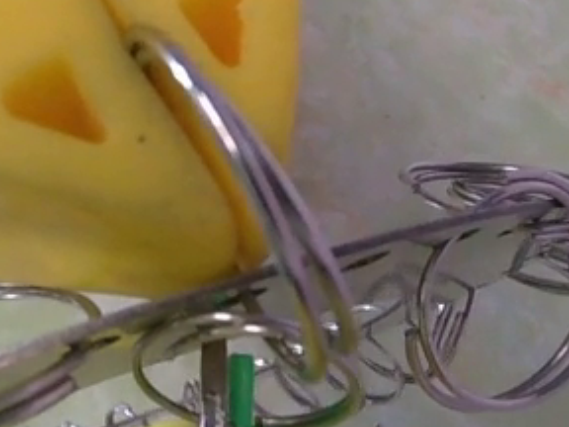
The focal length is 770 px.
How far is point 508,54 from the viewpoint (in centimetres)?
35.7

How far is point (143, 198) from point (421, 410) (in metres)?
0.234

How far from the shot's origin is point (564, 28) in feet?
1.223

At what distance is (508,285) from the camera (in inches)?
11.67

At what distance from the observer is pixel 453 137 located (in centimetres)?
32.7

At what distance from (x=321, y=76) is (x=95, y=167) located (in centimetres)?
28.9

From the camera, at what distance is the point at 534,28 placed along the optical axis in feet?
1.210

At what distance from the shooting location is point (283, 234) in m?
0.054

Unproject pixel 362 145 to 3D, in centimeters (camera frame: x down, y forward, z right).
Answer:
(-2.8, 31.6, 3.1)

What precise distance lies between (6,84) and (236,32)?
0.016 meters

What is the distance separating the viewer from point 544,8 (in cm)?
37.8

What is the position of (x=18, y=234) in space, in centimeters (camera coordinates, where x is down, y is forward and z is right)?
(0.1, 5.3, -1.9)

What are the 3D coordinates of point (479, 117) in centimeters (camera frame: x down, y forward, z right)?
(-4.1, 33.5, 8.2)

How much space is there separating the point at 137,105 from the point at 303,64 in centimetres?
29.0

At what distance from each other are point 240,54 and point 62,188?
0.015m

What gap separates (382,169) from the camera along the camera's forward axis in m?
0.311

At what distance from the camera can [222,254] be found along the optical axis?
0.053 meters
